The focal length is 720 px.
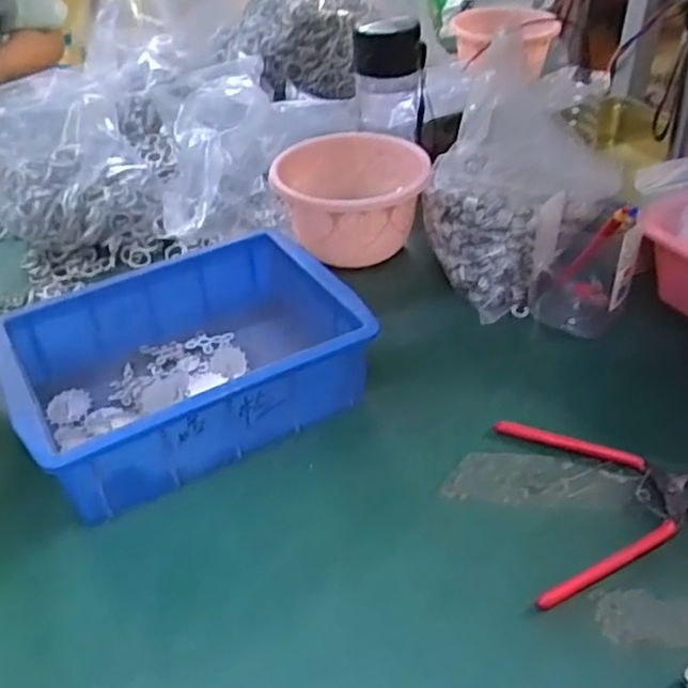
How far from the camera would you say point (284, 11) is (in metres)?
0.86

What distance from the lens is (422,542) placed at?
446 mm

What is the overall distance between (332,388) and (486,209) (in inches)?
8.29

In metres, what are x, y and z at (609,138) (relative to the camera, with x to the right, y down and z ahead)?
(0.293, -0.227, 0.796)

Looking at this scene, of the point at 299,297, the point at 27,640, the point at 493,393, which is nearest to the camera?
the point at 27,640

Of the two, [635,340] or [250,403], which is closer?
[250,403]

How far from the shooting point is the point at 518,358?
584mm

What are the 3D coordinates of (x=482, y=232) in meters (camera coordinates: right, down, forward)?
(0.116, -0.094, 0.604)

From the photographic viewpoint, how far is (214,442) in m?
0.49

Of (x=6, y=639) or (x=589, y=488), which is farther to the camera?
(x=589, y=488)

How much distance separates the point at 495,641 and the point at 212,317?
1.173ft

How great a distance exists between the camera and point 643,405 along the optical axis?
0.60 meters

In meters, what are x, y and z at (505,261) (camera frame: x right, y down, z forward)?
(0.136, -0.070, 0.607)

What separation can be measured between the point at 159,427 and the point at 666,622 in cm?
31.8

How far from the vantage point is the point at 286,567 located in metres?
0.44

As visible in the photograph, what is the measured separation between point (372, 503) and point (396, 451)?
0.159 feet

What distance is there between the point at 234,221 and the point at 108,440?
0.36m

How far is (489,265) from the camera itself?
0.61 meters

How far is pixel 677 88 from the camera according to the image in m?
0.66

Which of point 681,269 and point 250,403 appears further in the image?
point 681,269

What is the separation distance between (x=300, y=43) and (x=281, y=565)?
654 millimetres

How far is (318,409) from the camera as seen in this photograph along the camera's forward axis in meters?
0.53

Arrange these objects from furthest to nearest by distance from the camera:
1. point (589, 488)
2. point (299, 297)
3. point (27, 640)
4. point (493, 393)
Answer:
point (299, 297) > point (493, 393) > point (589, 488) > point (27, 640)
